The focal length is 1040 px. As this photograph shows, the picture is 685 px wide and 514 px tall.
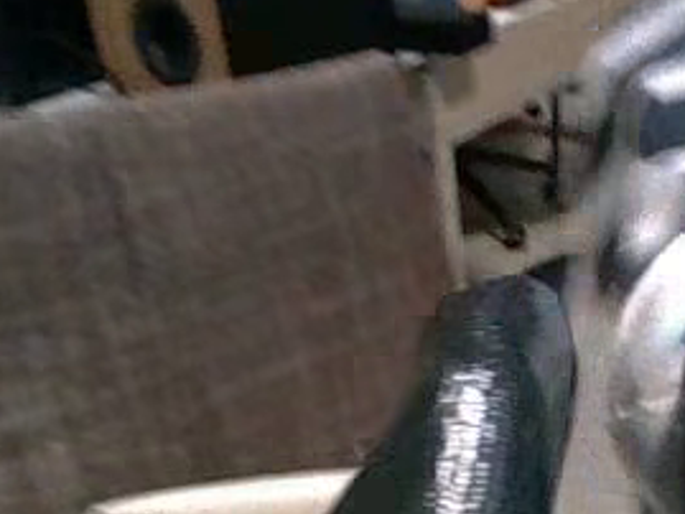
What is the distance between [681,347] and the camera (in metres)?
0.09

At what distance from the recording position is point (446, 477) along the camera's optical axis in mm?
67

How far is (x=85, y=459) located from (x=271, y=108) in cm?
22.6

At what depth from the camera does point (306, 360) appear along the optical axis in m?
0.62

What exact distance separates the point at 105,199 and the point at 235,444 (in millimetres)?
158

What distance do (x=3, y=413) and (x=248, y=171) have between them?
0.19 meters

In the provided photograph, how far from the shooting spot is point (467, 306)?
0.09m

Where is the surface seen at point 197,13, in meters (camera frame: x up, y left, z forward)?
(0.255, 0.148, 1.110)

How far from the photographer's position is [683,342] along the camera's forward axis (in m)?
0.09

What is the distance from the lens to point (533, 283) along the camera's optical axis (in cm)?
9.2

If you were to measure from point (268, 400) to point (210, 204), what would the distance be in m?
0.12

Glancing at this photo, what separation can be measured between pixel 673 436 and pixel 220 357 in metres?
0.54

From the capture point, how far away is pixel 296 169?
62.4cm

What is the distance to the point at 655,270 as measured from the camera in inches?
3.80

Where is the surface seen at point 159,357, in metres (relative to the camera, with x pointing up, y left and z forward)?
(-0.057, 0.102, 0.613)

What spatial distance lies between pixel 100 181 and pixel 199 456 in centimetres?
16.7

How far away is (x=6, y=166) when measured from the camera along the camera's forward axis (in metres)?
0.60

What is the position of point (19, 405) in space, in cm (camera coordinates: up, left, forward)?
(-8.1, 17.3, 60.1)
